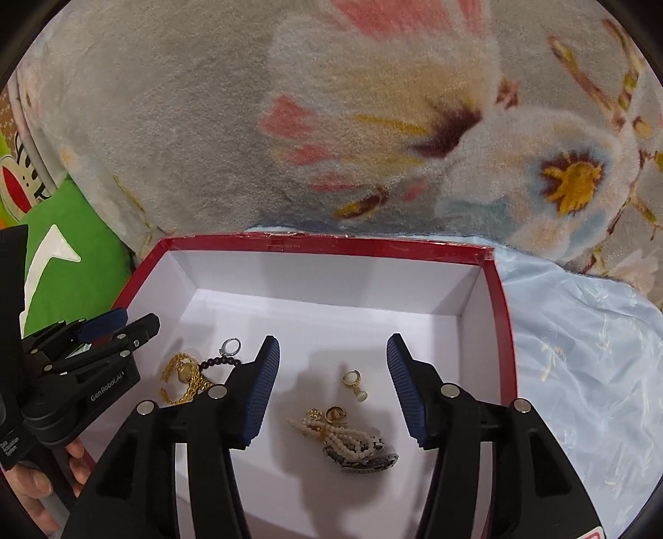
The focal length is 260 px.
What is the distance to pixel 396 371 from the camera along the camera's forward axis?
10.3cm

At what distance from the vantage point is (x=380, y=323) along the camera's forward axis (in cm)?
23.7

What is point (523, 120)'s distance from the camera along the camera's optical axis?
115 mm

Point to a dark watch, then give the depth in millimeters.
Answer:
(365, 458), 151 millimeters

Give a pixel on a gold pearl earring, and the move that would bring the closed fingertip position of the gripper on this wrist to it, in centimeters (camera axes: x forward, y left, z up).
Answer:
(355, 384), offset (7.2, -1.8, -5.1)

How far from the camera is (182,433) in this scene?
61mm

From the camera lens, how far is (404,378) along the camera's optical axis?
0.092m

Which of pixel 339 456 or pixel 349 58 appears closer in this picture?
pixel 349 58

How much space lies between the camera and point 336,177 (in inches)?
8.00

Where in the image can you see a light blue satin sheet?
(580, 353)

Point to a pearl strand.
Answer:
(336,435)

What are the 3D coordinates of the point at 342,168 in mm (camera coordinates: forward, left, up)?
(194, -7, 89)

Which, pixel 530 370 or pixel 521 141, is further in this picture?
pixel 530 370

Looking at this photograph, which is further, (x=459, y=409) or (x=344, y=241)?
(x=344, y=241)

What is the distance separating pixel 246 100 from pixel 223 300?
221 millimetres

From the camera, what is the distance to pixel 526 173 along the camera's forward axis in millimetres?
147

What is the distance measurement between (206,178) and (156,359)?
21.2 cm

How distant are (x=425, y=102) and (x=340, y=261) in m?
0.140

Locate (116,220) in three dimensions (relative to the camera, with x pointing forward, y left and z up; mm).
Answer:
(287, 338, 91)

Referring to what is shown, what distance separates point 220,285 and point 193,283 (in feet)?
0.162

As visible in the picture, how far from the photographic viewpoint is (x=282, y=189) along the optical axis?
23.0cm
